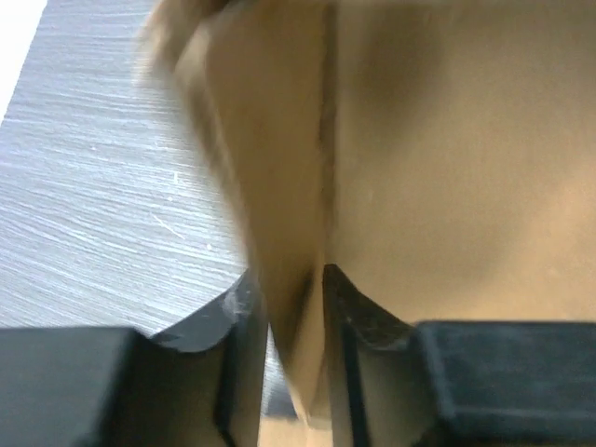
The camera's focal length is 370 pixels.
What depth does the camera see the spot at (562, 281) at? approx. 195 mm
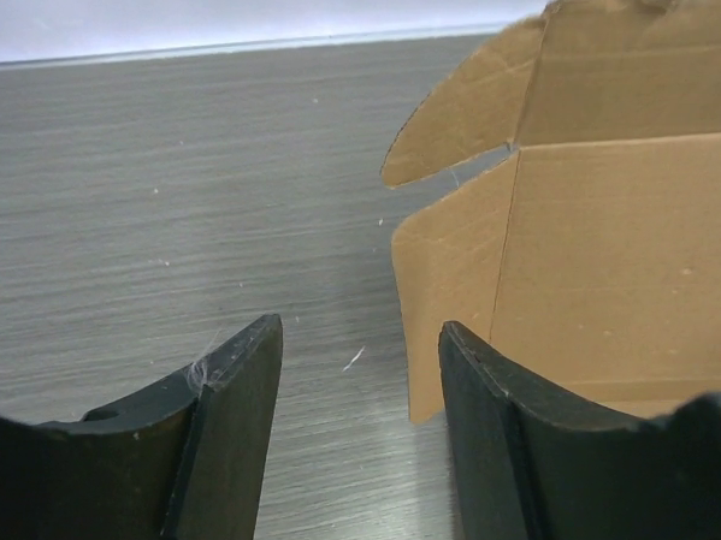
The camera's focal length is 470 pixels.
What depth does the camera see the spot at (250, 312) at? approx. 382 mm
